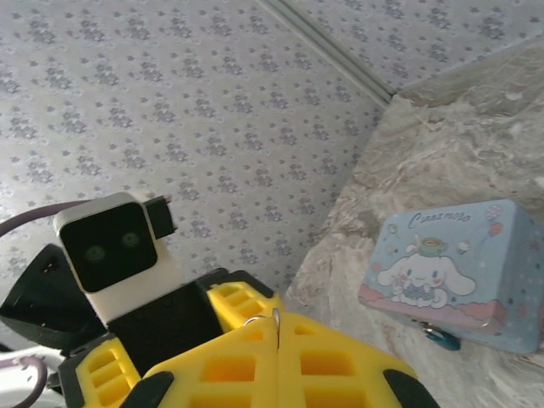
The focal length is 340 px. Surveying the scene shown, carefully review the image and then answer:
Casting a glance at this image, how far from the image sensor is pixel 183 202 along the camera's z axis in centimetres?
74.2

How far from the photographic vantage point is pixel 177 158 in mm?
733

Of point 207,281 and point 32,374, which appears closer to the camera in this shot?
point 207,281

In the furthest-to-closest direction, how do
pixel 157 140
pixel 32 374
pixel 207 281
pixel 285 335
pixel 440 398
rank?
1. pixel 157 140
2. pixel 440 398
3. pixel 32 374
4. pixel 207 281
5. pixel 285 335

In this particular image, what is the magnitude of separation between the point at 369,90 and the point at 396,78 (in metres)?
0.073

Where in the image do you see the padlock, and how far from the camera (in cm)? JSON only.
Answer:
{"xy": [442, 337], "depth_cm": 35.8}

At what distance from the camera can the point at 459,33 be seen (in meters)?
0.607

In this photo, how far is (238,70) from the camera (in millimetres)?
767

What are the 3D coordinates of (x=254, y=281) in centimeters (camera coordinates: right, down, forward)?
(-1.0, 4.2, 18.6)

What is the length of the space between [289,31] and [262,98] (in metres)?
0.176

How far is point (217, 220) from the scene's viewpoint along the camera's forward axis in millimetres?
768

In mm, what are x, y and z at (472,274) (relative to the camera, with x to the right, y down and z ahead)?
(186, 66, 313)

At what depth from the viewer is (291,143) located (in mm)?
815

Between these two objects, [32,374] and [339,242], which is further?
[339,242]

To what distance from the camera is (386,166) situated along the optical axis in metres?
0.680

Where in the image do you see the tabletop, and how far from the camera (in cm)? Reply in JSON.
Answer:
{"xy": [481, 143], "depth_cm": 49.4}

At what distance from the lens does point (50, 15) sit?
2.123 ft

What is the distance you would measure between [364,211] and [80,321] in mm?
537

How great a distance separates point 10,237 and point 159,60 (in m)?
0.456
